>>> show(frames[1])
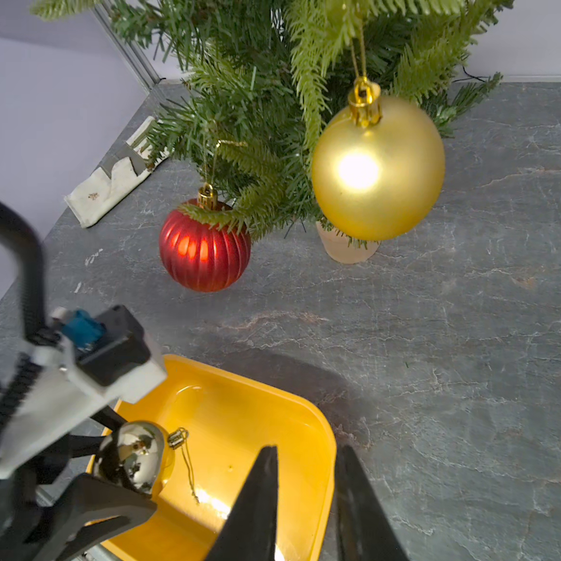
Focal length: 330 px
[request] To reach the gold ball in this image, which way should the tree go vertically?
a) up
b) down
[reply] b)
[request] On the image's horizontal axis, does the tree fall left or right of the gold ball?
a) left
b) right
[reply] a)
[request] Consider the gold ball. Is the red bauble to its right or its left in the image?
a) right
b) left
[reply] b)
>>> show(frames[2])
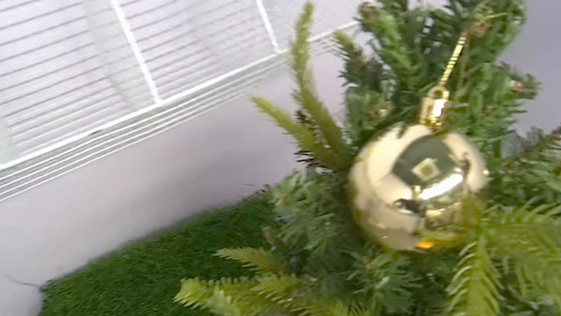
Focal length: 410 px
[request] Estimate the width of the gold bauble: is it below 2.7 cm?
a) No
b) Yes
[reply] a)
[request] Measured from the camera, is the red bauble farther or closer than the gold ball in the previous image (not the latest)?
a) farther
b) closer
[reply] a)
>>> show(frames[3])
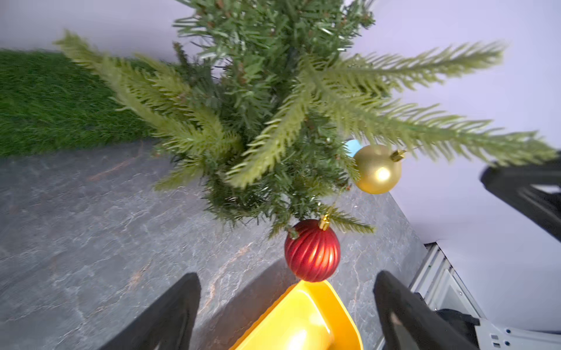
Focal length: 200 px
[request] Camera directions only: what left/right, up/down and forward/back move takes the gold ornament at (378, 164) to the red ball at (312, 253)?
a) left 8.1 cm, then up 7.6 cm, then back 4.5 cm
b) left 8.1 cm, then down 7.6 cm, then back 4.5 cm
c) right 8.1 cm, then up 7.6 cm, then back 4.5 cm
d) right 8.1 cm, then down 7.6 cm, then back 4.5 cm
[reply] b)
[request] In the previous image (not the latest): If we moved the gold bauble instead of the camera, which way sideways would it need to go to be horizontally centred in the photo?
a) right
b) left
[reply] b)
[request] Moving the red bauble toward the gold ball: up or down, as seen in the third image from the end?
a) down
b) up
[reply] b)
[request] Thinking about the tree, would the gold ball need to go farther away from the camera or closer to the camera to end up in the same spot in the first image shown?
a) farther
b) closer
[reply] a)
